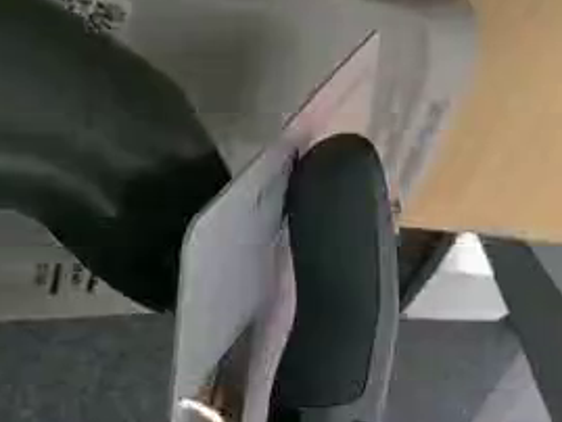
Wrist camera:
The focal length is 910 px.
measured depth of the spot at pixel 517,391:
2029mm
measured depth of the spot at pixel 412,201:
271mm
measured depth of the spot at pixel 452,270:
1546mm
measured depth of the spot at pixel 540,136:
281mm
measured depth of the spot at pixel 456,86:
213mm
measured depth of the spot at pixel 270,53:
182mm
